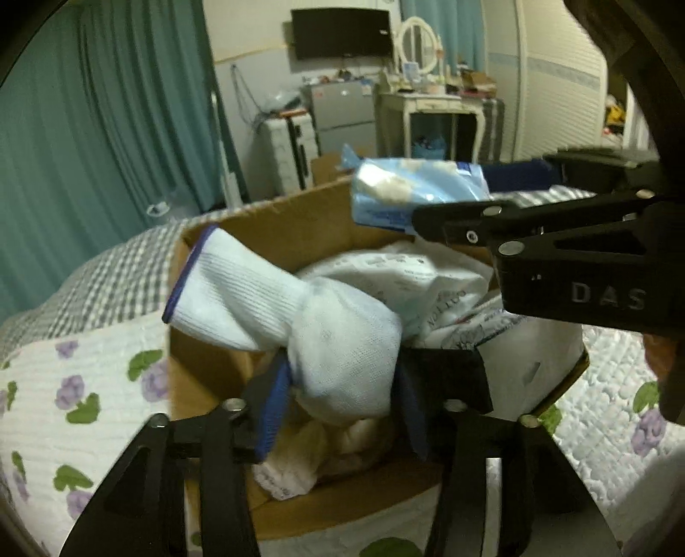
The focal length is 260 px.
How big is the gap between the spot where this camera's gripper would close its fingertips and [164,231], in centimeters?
38.0

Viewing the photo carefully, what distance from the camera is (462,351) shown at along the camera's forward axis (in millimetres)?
98

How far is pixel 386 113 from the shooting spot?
1.583m

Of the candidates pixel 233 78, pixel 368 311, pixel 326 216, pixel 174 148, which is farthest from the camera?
pixel 174 148

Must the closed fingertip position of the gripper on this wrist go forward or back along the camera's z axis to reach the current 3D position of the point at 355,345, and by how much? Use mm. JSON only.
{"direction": "back", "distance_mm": 24}

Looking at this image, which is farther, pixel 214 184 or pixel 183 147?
pixel 214 184

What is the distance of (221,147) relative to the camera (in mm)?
1514

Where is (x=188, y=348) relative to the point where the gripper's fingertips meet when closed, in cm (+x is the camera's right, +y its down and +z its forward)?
(-9.1, 0.1, 0.6)

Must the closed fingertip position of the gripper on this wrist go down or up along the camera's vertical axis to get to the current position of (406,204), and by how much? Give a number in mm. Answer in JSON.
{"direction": "up", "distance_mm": 71}

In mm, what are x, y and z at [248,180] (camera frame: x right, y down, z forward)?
(-673, -787, 1749)

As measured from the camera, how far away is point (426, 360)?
10.0 centimetres

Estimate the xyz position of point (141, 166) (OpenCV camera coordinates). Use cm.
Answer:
(-143.0, -87.2, 134.7)

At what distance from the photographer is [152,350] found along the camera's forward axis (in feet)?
0.712

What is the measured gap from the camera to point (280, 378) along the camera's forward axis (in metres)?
0.096

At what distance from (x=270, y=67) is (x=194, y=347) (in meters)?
1.894

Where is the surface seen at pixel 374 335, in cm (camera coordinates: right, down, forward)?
(1.4, 2.0, 10.8)

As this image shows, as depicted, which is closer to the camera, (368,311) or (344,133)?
(368,311)

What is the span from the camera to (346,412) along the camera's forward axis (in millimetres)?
105

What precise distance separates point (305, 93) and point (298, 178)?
21.41 inches

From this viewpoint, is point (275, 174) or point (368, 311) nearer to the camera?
point (368, 311)

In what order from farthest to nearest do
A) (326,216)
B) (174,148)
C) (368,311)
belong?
1. (174,148)
2. (326,216)
3. (368,311)

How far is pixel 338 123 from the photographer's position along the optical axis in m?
1.363

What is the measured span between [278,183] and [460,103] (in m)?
1.402

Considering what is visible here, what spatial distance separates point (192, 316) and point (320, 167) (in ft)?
4.909

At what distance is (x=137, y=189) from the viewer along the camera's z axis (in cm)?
140.8

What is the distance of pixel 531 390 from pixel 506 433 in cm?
5.1

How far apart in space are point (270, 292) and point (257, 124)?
6.005ft
